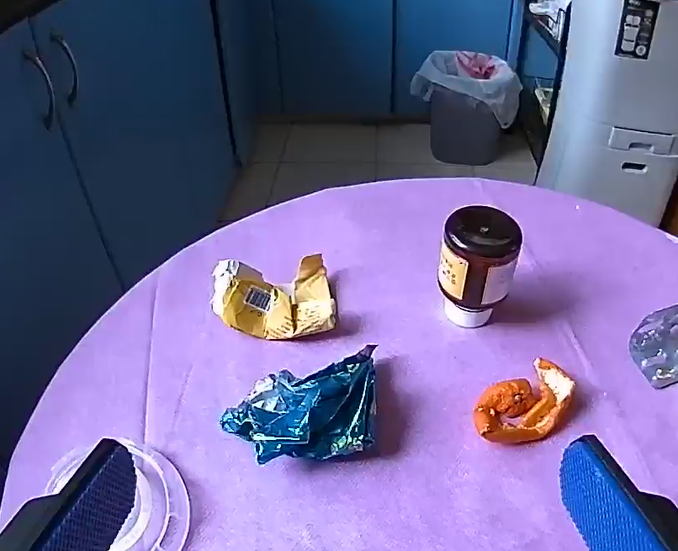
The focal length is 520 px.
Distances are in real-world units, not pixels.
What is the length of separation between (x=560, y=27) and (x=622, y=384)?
1.143 metres

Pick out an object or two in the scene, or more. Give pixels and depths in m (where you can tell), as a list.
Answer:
- yellow wrapper (272,302): 0.308 m
- orange peel (525,407): 0.260 m
- crumpled blue foil wrapper (306,407): 0.244 m
- blue cabinets (331,7): 1.437 m
- dark jar (479,264): 0.265 m
- clear plastic lid (159,521)

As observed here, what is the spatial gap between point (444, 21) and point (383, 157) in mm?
480

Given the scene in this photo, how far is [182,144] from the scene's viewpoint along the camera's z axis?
103.3 cm

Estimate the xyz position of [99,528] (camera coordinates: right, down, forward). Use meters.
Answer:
(-0.048, 0.050, 0.087)

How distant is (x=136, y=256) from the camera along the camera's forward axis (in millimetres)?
841

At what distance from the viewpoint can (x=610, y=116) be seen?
38.74 inches

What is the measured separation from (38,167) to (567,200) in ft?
1.873

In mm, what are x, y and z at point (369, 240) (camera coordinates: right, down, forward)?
(22, -25, 372)

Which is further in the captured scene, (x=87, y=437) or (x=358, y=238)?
(x=358, y=238)

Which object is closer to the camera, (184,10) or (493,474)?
(493,474)

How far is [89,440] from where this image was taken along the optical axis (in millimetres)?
261

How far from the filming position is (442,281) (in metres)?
0.292

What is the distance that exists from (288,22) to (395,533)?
5.123ft

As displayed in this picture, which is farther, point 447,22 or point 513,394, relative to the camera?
point 447,22

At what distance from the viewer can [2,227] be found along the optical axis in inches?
18.68

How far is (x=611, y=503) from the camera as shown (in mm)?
83

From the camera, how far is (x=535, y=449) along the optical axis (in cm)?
24.8
